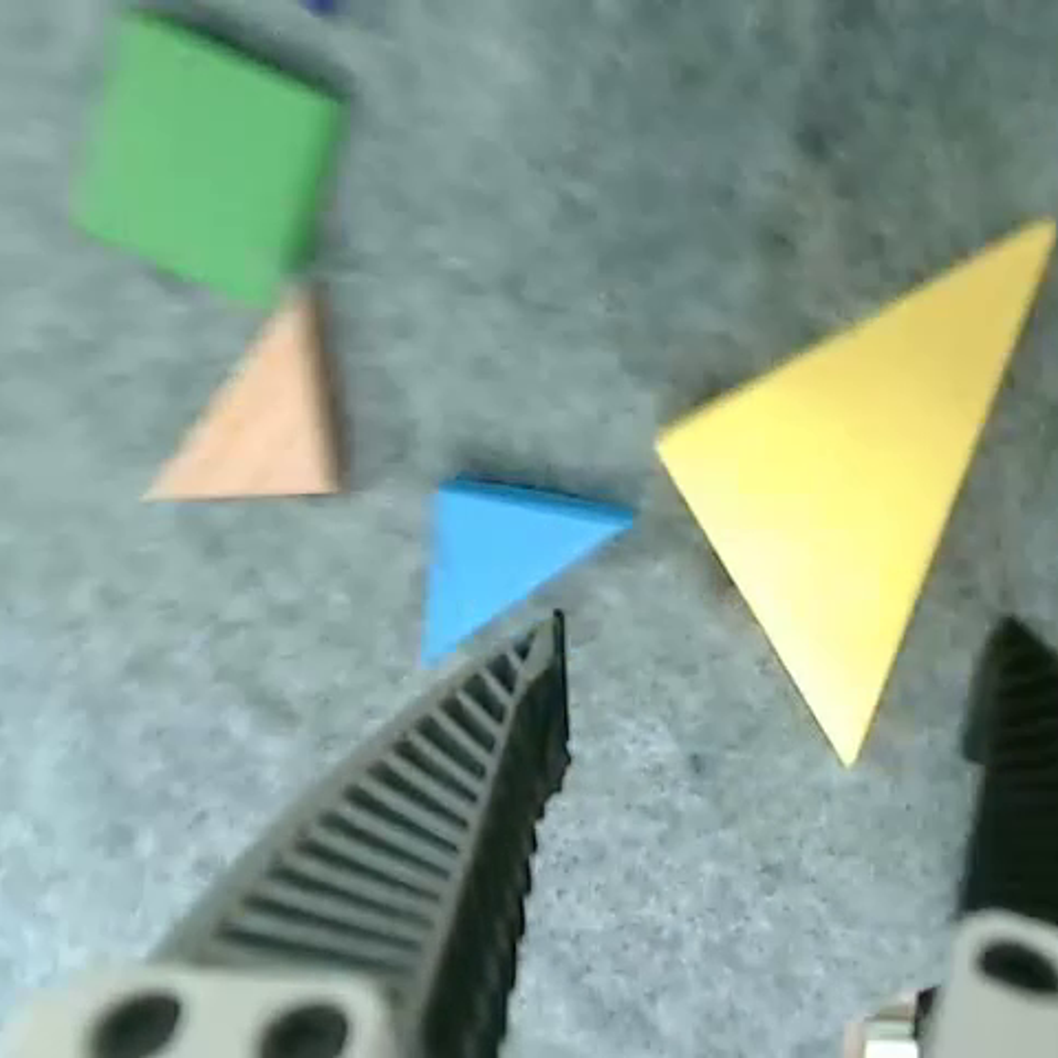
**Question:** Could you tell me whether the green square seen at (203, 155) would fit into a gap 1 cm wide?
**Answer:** no

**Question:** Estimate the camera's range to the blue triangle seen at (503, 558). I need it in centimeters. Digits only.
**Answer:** 16

